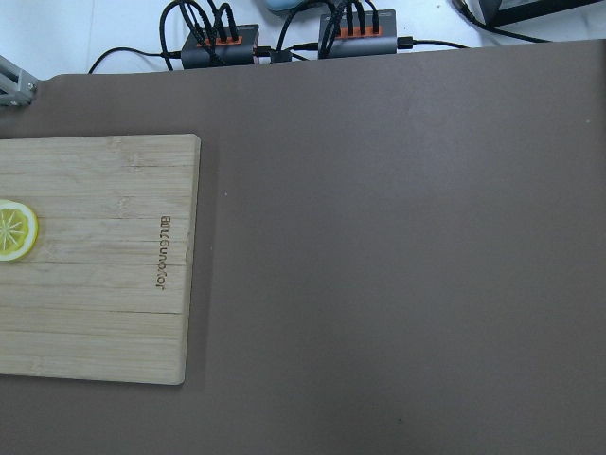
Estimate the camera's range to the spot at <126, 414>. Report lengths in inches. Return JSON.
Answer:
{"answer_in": 16.2}
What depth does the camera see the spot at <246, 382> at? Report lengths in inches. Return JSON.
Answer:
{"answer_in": 15.8}
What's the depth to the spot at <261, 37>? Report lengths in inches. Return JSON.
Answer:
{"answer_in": 22.4}
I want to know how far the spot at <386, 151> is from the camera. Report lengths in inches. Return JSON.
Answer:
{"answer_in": 16.4}
